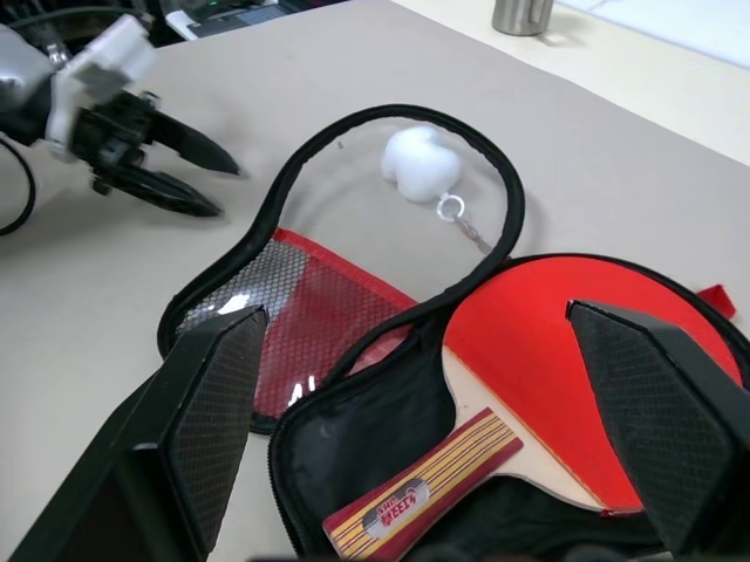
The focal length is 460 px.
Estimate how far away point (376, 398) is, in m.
0.248
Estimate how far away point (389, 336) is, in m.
0.275
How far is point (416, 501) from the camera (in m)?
0.199
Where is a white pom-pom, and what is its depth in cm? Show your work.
Pixel: (423, 169)
Edges: (395, 133), (442, 195)
Size in pixels = √((442 − 395)² + (195 − 133)²) = 78 px
Physical size ≈ 6.1 cm
Depth = focal length × physical size / size in pixels = 460 × 6.1 / 78 = 36.0 cm
